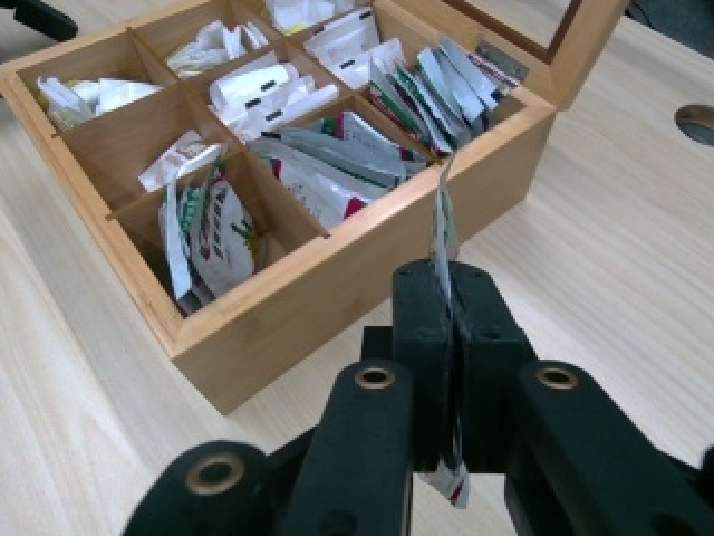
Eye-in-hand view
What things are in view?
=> A black gripper, a wooden box with an open lid, many small packets and a light wood table with a round hole are in view.
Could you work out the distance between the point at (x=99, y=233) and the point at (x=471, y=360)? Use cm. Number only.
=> 19.8
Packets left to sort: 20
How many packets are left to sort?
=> 20 packets
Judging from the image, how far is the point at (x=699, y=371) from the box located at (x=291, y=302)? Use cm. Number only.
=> 22.2
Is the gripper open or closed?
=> The gripper is closed on a thin packet.
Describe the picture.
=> A black gripper holds a thin packet in front of an open wooden box with compartments of small packets, on a light wood table.
